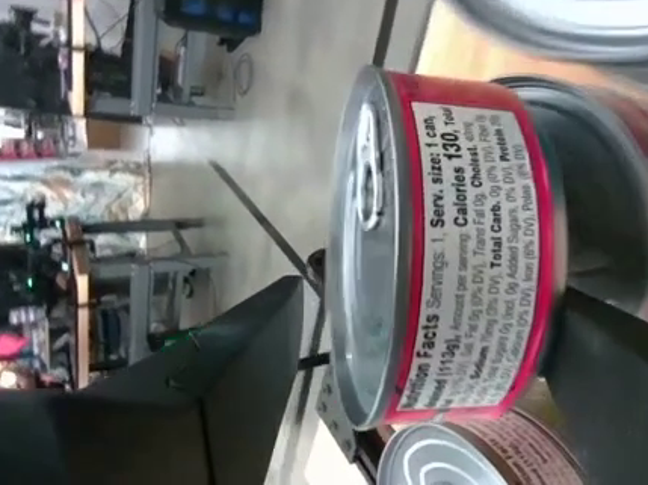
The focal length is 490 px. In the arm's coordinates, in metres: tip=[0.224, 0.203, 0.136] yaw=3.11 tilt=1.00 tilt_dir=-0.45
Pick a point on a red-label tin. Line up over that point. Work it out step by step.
Red-label tin: at (453, 250)
Spot straight below the gripper: (419, 303)
Gap right in the image ~ 0.020 m
Gap up in the image ~ 0.014 m
Image right, in the arm's axes = (cos(yaw), sin(yaw)) = (cos(3.11), sin(3.11)) = (-1.000, 0.032)
Image up, in the arm's axes = (-sin(yaw), cos(yaw)) = (-0.032, -1.000)
Move = gap right * image right + gap up * image up = 0.020 * (-1.000, 0.032) + 0.014 * (-0.032, -1.000) = (-0.020, -0.013) m
Target = tip + move = (0.224, 0.203) + (-0.020, -0.013) = (0.204, 0.190) m
Distance to move = sqrt((-0.020)**2 + (-0.013)**2) = 0.024 m
Lined up to begin with (within 0.02 m)? 0.024 >= 0.02, so no
